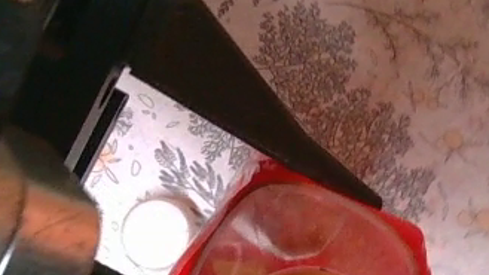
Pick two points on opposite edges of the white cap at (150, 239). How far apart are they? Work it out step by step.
Physical size ~ 4.0 cm
Edge pixels: (134, 264), (175, 202)
Size in pixels = sqrt((175 - 134)**2 + (264 - 202)**2) = 74 px
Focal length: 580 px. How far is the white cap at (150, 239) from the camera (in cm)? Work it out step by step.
Depth = focal length * physical size / size in pixels = 580 * 4.0 / 74 = 31.4 cm
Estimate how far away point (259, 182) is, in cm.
13.7
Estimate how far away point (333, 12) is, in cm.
32.7
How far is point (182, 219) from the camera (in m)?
0.316
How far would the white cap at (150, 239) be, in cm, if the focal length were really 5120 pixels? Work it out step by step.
Depth = focal length * physical size / size in pixels = 5120 * 4.0 / 74 = 276.8 cm
